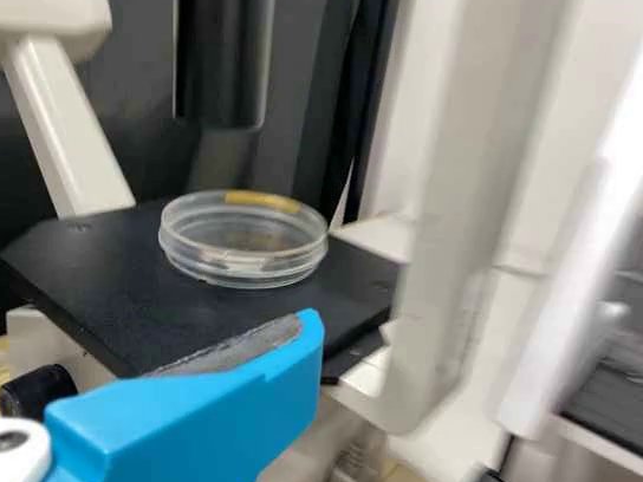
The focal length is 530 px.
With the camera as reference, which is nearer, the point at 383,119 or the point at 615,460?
the point at 615,460

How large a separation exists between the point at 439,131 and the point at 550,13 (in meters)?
0.054

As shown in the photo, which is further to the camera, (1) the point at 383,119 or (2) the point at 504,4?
(1) the point at 383,119

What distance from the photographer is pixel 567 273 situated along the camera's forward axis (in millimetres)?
221

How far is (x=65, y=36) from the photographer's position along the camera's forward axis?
35.0cm

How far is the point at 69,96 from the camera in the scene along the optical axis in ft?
1.117

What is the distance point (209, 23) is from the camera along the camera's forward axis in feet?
0.738

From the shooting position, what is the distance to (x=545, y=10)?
17.9 cm

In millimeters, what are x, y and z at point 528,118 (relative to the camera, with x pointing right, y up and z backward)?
(77, 45, -201)

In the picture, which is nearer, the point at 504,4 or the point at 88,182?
the point at 504,4

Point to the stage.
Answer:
[111, 287]

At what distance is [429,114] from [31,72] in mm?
654

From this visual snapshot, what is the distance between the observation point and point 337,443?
269 mm

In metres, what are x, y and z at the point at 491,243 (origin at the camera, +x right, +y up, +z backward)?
(0.067, -0.001, -0.213)

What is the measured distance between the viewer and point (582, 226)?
0.220 metres

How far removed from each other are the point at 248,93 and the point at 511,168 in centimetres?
11.9

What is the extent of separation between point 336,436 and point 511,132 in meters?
0.167

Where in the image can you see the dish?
(245, 240)

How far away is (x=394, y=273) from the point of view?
314mm
